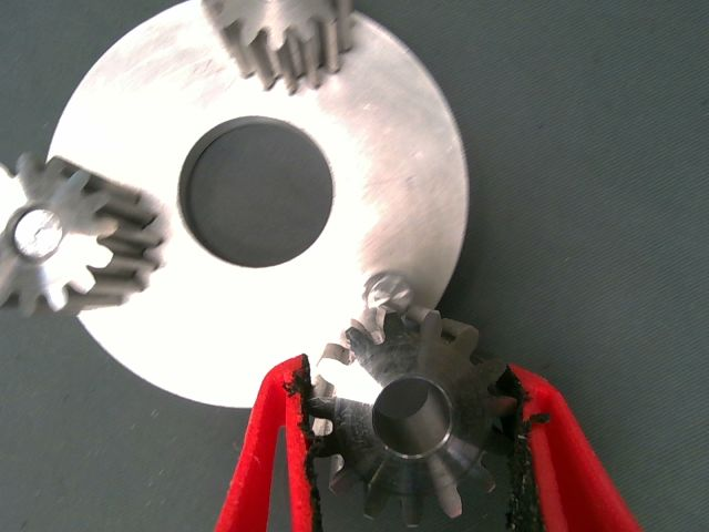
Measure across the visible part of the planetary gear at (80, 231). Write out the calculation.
Real size ≈ 3.7 cm
Edges: (80, 169), (80, 310)
Size in the image = 310 − 169 = 141 px
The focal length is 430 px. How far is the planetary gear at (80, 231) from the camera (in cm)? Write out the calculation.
Distance = focal length × real size ÷ size in the image = 430 × 3.7 ÷ 141 = 11.3 cm
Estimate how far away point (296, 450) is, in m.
0.07
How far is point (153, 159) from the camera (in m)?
0.14
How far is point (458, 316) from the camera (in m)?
0.14
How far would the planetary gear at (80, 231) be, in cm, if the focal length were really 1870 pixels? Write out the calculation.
Distance = focal length × real size ÷ size in the image = 1870 × 3.7 ÷ 141 = 49.1 cm
